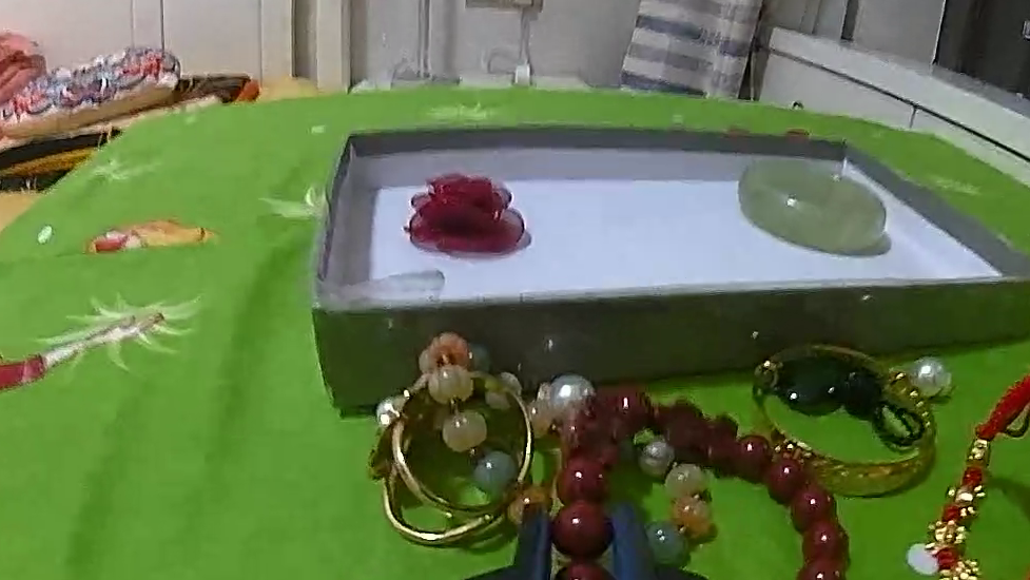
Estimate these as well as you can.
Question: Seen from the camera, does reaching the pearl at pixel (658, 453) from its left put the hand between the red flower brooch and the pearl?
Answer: Yes.

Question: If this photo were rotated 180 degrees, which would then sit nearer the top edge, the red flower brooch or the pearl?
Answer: The pearl.

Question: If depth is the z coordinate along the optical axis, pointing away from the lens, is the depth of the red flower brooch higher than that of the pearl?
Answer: Yes.

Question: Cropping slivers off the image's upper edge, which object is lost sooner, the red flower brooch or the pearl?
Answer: The red flower brooch.

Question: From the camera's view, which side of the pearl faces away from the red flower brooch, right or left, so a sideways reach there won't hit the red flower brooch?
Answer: Right.

